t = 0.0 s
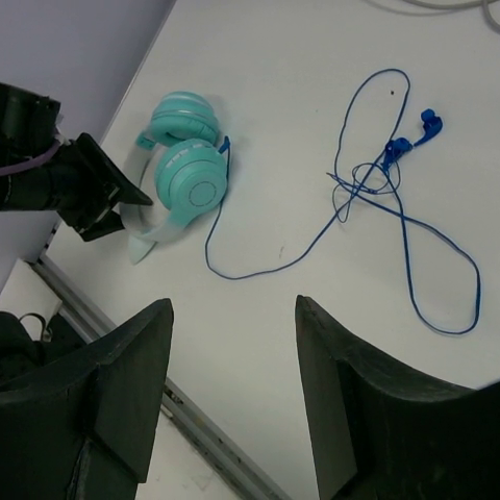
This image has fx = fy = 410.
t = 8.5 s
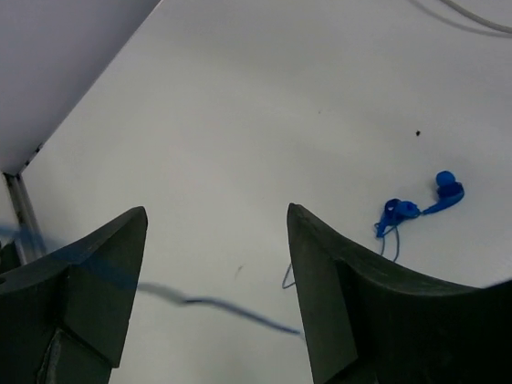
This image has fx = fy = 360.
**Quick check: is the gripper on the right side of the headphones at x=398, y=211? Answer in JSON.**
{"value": false}

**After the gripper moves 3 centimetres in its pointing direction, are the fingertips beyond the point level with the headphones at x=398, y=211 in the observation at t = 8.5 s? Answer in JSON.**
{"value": false}

